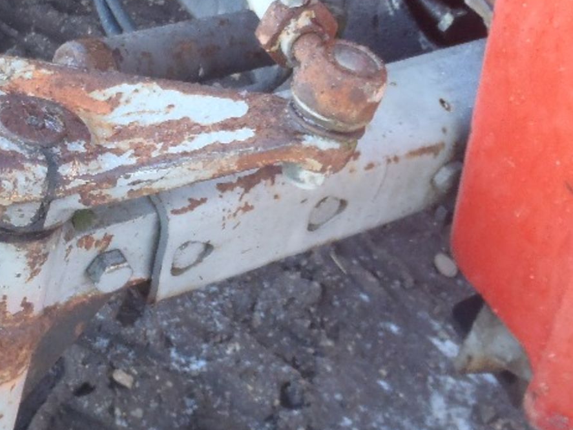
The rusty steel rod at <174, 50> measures 0.05 meters across.
